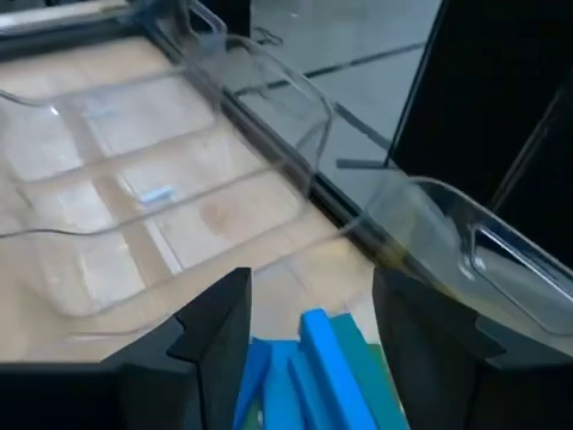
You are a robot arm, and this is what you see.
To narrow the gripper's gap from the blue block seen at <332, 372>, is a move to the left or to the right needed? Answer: Right.
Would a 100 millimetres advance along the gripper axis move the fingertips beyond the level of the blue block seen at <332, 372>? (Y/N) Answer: Y.
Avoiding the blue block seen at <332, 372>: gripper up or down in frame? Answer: Up.
